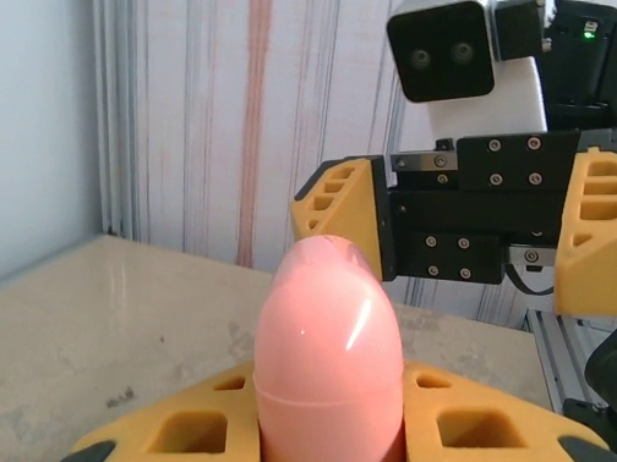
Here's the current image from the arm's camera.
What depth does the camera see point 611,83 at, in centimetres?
approx. 25.8 cm
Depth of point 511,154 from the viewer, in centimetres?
approx. 19.6 cm
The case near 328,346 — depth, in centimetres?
approx. 6.1 cm
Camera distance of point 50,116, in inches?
approx. 30.7 in
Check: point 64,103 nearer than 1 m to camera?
yes
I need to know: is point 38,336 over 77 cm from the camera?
no
